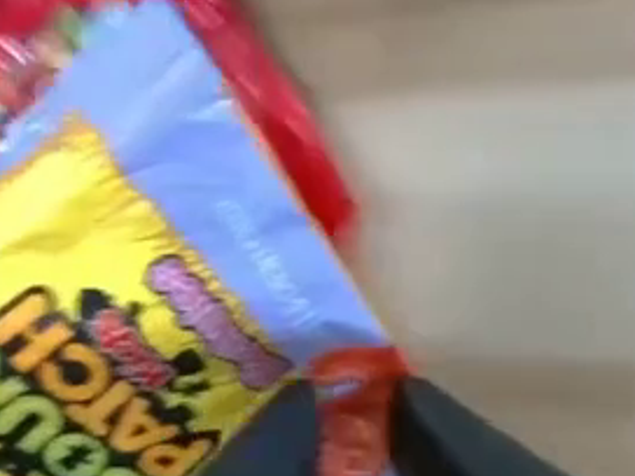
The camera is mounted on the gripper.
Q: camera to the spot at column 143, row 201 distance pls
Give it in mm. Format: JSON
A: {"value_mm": 90}
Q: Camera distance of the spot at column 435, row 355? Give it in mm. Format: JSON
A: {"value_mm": 93}
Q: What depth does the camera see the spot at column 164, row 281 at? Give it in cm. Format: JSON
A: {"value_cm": 9.0}
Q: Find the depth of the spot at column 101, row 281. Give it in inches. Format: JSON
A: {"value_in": 3.6}
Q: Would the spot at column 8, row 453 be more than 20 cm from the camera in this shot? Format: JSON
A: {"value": false}
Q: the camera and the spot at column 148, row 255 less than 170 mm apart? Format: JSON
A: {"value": true}
